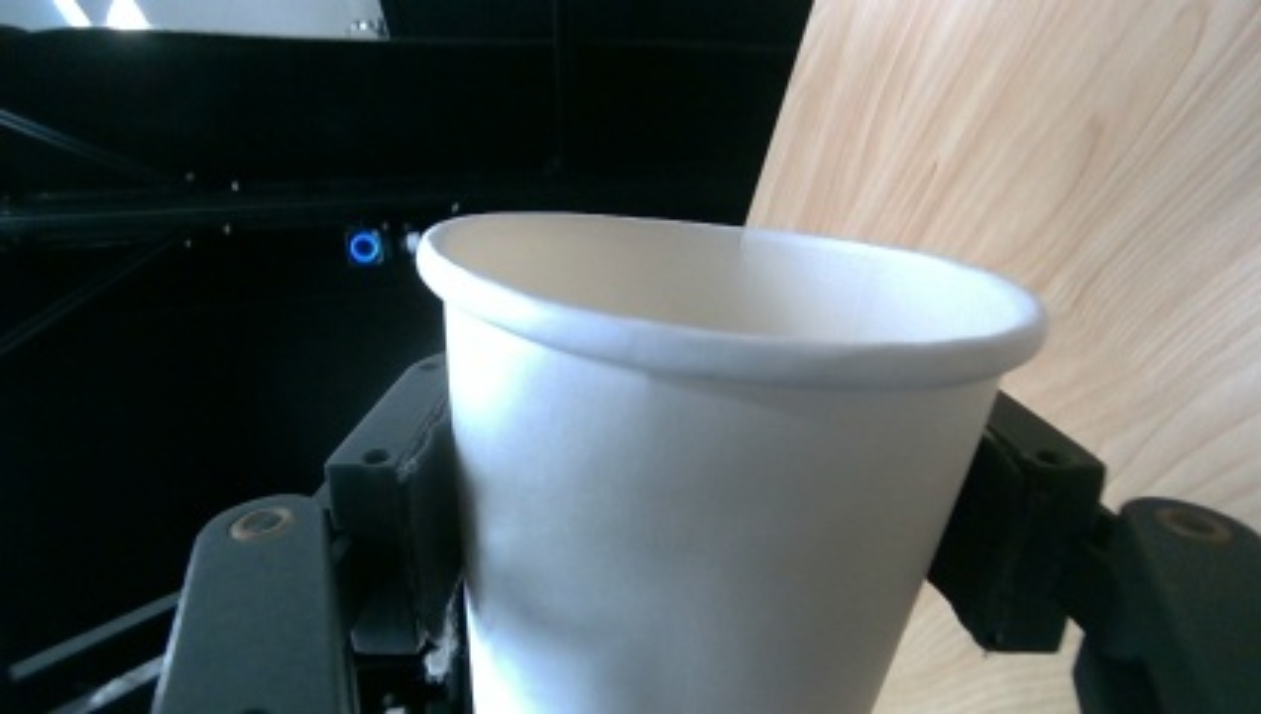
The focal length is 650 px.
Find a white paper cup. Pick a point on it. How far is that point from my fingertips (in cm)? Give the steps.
Where the fingertips would meet: pixel (679, 406), depth ≈ 11.2 cm
White paper cup: pixel (724, 382), depth ≈ 5.3 cm
Forward = object depth - fingertip depth = 5.3 - 11.2 = -5.9 cm
Right of the fingertips ≈ -0.1 cm
Down from the fingertips ≈ -0.6 cm
Distance = √(forward² + right² + down²) = √((-5.9)² + (-0.1)² + (-0.6)²) = 5.9 cm
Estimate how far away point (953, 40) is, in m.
0.293
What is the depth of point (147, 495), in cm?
144.6
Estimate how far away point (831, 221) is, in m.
0.433
